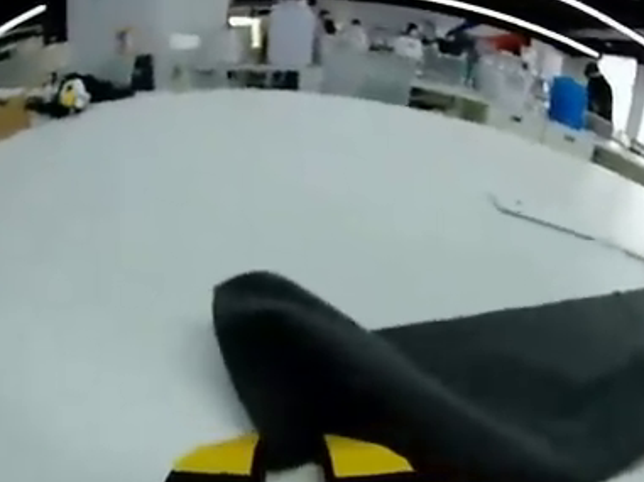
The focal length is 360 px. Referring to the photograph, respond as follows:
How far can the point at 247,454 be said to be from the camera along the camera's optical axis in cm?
9.0

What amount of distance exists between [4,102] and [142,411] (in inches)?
34.41

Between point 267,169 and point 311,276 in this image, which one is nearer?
point 311,276

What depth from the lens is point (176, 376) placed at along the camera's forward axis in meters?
0.137

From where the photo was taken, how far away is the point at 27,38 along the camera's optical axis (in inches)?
113.40

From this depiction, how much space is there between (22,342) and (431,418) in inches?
7.84

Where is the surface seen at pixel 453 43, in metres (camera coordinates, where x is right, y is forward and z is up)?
(2.379, 5.385, 3.549)

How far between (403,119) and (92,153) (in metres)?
0.569

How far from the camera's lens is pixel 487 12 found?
499.1 cm

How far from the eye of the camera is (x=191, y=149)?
0.416 m

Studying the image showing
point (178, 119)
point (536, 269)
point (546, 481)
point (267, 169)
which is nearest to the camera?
point (546, 481)

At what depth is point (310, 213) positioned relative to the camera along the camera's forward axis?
0.916 ft

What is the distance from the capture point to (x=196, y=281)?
19.5 centimetres

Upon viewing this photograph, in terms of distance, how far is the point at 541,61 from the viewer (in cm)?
486.9

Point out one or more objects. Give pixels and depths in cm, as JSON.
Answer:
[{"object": "dark sleeve", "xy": [477, 396], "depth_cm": 13.9}]

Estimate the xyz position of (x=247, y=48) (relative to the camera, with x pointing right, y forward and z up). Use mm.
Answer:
(-470, 2176, 1336)

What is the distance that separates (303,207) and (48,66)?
10.819ft

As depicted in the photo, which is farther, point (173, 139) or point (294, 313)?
point (173, 139)
